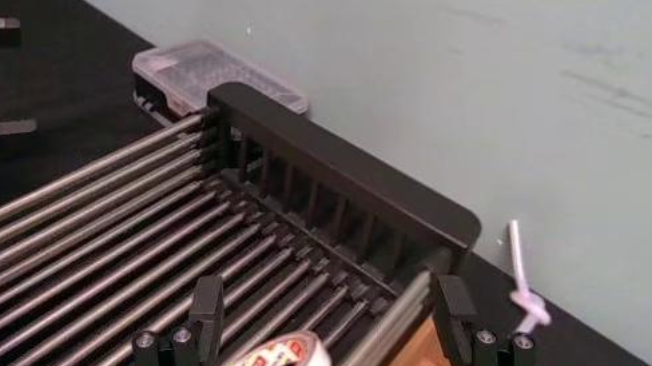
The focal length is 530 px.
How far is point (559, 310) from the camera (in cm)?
37.0
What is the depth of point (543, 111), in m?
0.341
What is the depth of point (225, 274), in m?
0.346
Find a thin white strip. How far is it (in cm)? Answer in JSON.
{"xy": [521, 295], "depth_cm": 36.5}
